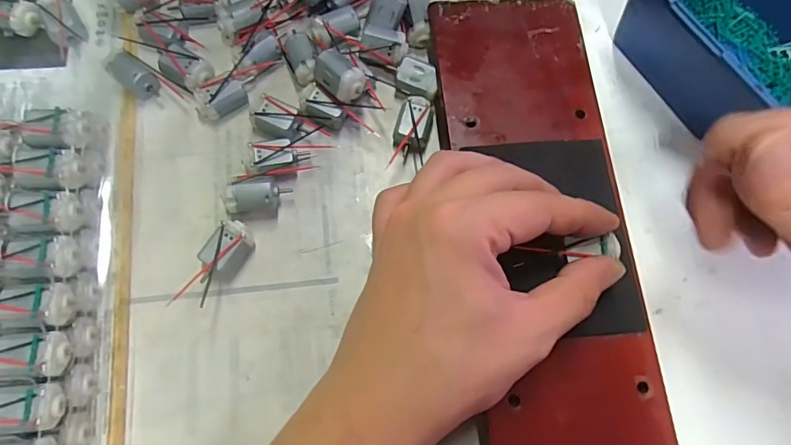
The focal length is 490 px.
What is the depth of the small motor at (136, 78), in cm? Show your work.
Opposite edges: (114, 54), (156, 96)
Physical span: about 3.4 cm
Span in the image = sqrt((156 - 114)^2 + (96 - 54)^2) = 59 px
Depth = focal length * physical span / span in the image = 490 * 3.4 / 59 = 28.2 cm
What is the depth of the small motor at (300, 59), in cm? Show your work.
Opposite edges: (293, 31), (310, 83)
Physical span: about 3.2 cm
Span in the image = sqrt((310 - 293)^2 + (83 - 31)^2) = 55 px
Depth = focal length * physical span / span in the image = 490 * 3.2 / 55 = 28.5 cm
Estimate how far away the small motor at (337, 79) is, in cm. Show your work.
Opposite edges: (317, 56), (362, 94)
Physical span: about 3.2 cm
Span in the image = sqrt((362 - 317)^2 + (94 - 56)^2) = 59 px
Depth = focal length * physical span / span in the image = 490 * 3.2 / 59 = 26.6 cm
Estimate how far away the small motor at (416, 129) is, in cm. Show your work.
Opposite edges: (421, 96), (405, 152)
Physical span: about 3.3 cm
Span in the image = sqrt((421 - 405)^2 + (152 - 96)^2) = 58 px
Depth = focal length * physical span / span in the image = 490 * 3.3 / 58 = 27.9 cm
